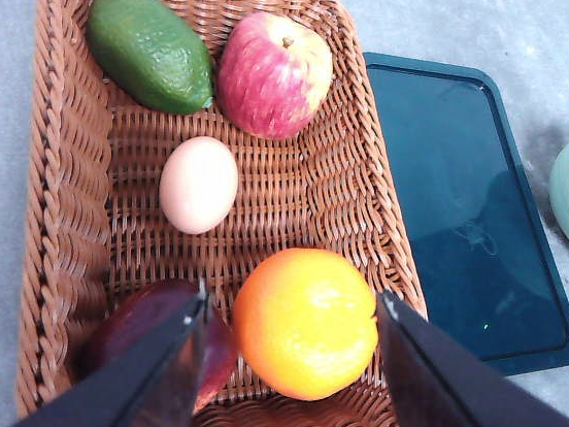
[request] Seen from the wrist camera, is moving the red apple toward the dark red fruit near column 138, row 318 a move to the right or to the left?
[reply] left
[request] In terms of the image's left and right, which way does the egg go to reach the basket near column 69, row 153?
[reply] left
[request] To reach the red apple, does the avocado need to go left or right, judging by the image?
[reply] right
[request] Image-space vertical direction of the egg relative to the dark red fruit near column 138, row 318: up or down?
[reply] up
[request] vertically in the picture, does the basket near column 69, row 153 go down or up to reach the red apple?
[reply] up
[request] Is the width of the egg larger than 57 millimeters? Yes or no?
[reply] no
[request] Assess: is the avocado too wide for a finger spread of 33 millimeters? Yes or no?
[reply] yes
